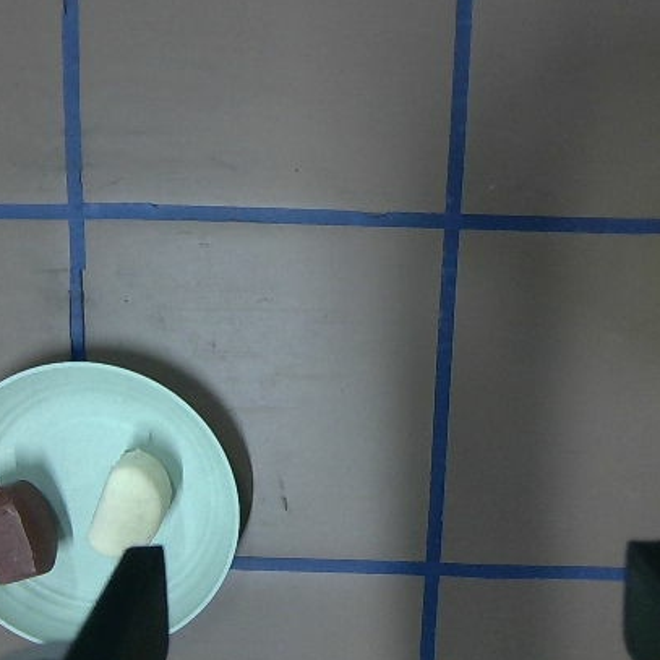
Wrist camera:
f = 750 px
Edge to edge, the white bun at (130, 500) spans 0.041m.
The straight-line distance between the brown bun at (13, 531) and the white bun at (130, 500) is 0.075m.
The white bun at (130, 500) is at a depth of 0.465m.
The camera depth at the brown bun at (13, 531) is 0.465m.
Measured along its longest side, the white bun at (130, 500) is about 0.066m.
